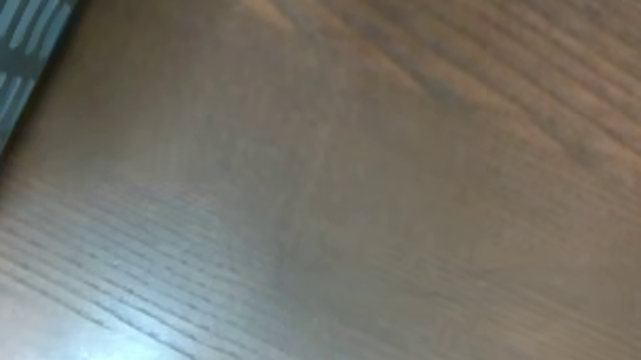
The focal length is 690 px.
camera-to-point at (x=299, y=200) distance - 0.369m
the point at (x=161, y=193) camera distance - 0.364m
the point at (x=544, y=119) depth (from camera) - 0.376m
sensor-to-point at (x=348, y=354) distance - 0.373m
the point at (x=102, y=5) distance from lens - 0.360m
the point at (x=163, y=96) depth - 0.363m
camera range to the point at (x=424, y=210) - 0.373m
